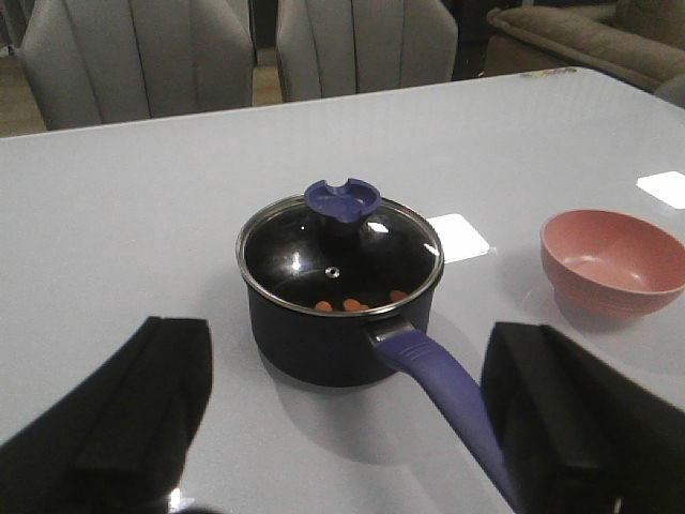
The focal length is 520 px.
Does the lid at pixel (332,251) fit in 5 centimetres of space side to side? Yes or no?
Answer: no
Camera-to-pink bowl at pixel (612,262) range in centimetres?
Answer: ~53.6 centimetres
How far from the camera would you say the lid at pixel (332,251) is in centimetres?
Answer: ~41.5 centimetres
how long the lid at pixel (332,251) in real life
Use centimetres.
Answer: ~16.5 centimetres
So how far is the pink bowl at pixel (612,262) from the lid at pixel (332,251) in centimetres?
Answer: ~30.7 centimetres
